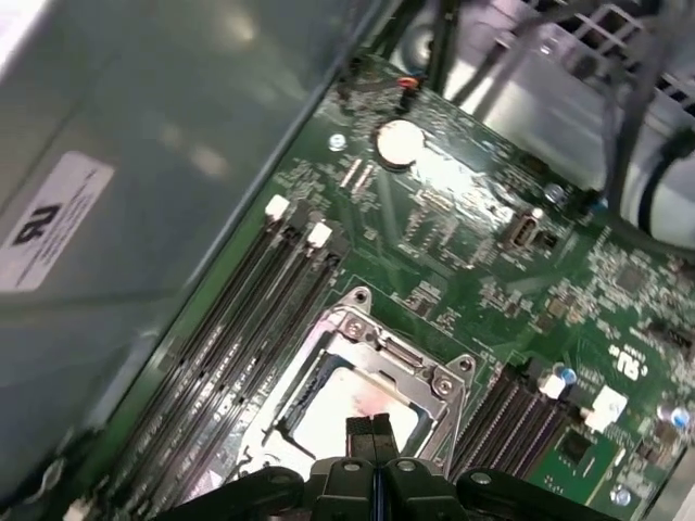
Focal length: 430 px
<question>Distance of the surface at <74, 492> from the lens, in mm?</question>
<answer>184mm</answer>
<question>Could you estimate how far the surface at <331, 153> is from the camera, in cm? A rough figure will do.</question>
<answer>19cm</answer>
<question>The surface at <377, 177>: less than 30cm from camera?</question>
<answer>yes</answer>
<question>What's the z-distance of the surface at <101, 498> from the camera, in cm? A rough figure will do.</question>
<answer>18cm</answer>
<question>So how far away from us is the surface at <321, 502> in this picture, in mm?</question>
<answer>89mm</answer>
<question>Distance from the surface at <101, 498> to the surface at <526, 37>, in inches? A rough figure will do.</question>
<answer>11in</answer>
